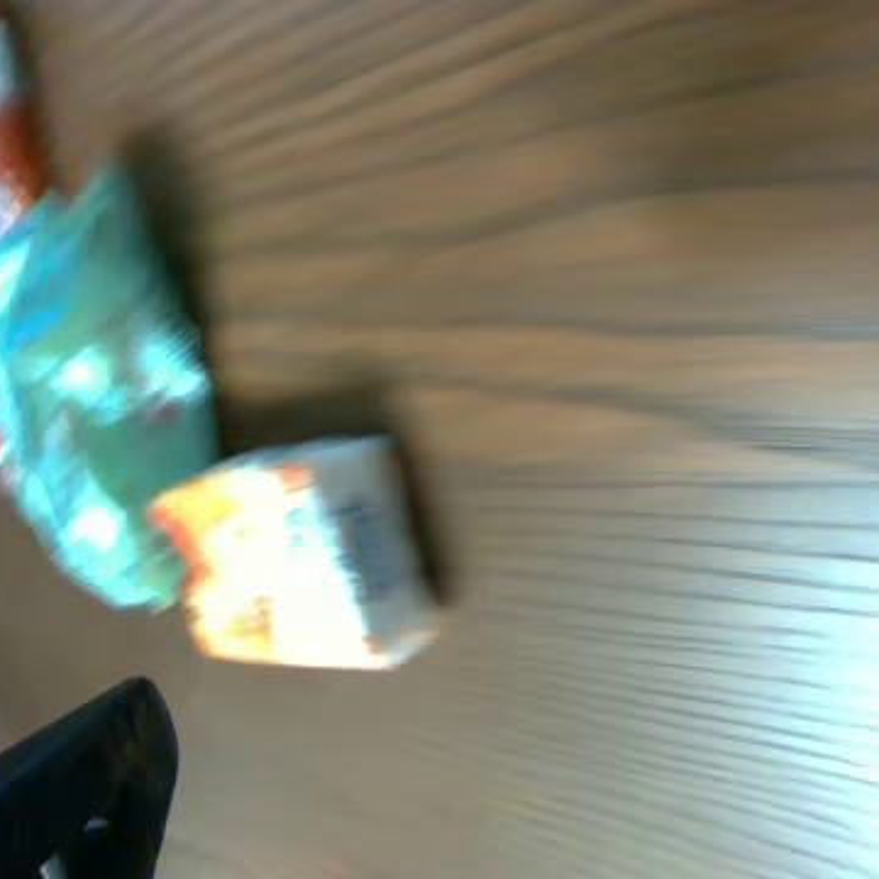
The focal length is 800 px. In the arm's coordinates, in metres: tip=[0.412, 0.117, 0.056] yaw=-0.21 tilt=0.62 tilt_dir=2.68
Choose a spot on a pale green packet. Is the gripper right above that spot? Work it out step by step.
Pale green packet: at (64, 303)
Going straight down, the gripper lands at: (751, 546)
Error right in the image: about -0.157 m
Error up in the image: about 0.038 m
Image right, in the arm's axes = (cos(yaw), sin(yaw)) = (cos(-0.21), sin(-0.21)) = (0.978, -0.208)
Image up, in the arm's axes = (-sin(yaw), cos(yaw)) = (0.208, 0.978)
Move = error right * image right + error up * image up = -0.157 * (0.978, -0.208) + 0.038 * (0.208, 0.978) = (-0.146, 0.070) m
New position = tip + move = (0.412, 0.117) + (-0.146, 0.070) = (0.266, 0.187) m
Distance to move = sqrt((-0.146)^2 + 0.070^2) = 0.162 m
Lined up (within 0.02 m)? 0.162 >= 0.02, so no
